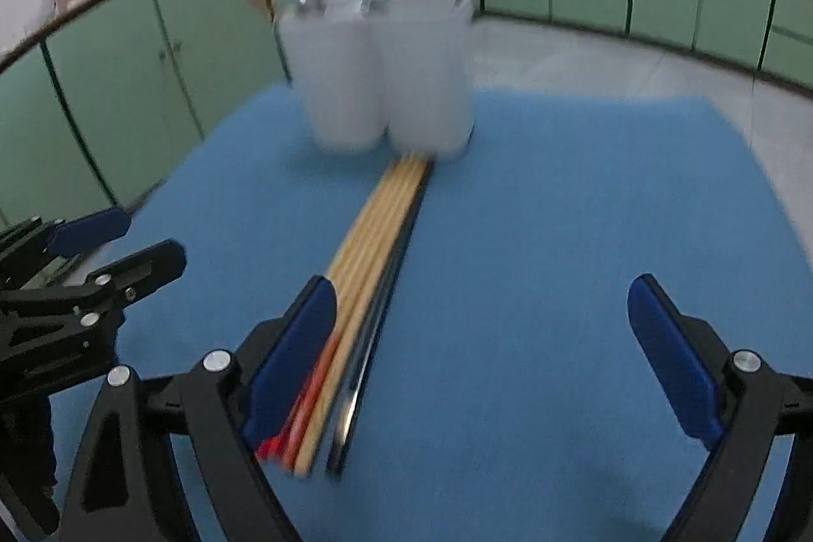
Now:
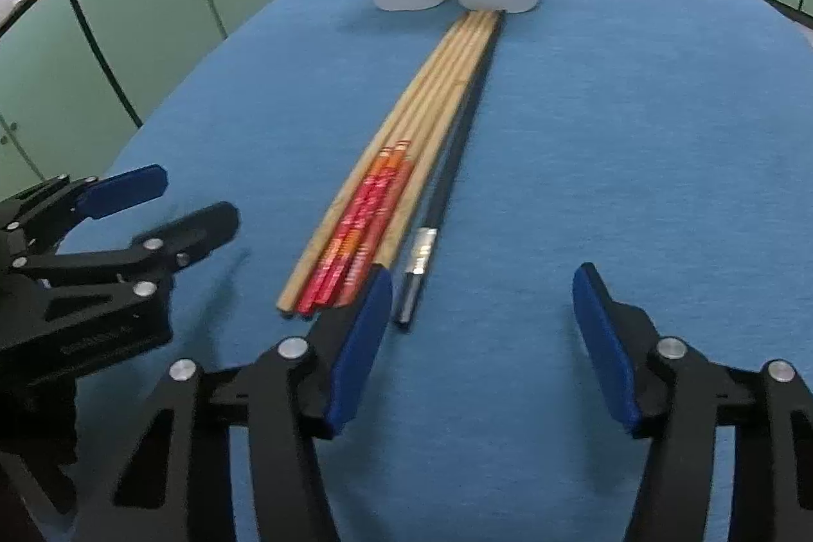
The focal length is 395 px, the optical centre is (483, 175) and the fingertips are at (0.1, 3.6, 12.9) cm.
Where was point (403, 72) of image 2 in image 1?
[336, 233]
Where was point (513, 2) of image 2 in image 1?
[442, 144]
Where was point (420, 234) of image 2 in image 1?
[347, 395]
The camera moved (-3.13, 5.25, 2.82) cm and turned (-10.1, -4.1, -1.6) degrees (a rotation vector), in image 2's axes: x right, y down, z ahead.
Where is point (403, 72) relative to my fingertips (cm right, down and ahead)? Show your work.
Same point in image 1: (336, 233)
Lens distortion: too large to triangulate
Depth by eye: about 23.5 cm
Right of the camera: about -5.0 cm
Down from the camera: about -6.4 cm
Offset = (right, down, depth) - fingertips = (-5.0, -6.4, 23.5) - (0.1, 3.6, 12.9) = (-5.1, -10.0, 10.6) cm
Would closing now pinch that exact spot? no
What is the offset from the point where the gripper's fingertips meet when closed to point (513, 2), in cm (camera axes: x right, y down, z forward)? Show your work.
Same point in image 1: (442, 144)
Lens distortion: too large to triangulate
Depth by eye: about 27.4 cm
Right of the camera: about 2.3 cm
Down from the camera: about -12.9 cm
Offset = (right, down, depth) - fingertips = (2.3, -12.9, 27.4) - (0.1, 3.6, 12.9) = (2.2, -16.5, 14.5) cm
Would closing now pinch that exact spot? no
